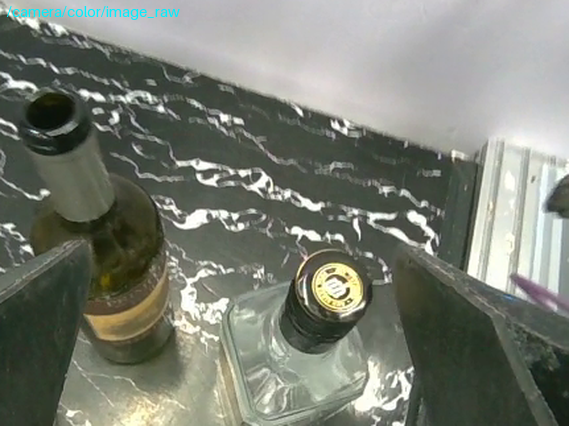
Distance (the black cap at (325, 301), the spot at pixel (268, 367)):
7.5 centimeters
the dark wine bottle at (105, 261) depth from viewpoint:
26.7 centimeters
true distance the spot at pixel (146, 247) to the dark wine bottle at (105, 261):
2.6 centimeters
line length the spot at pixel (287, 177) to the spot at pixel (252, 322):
29.6 centimeters
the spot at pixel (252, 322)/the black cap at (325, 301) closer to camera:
the black cap at (325, 301)
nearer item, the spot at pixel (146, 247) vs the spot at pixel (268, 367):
the spot at pixel (268, 367)
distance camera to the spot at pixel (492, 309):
9.8 centimeters
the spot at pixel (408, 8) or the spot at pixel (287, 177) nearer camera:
the spot at pixel (408, 8)
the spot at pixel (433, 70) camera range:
52.1 centimeters
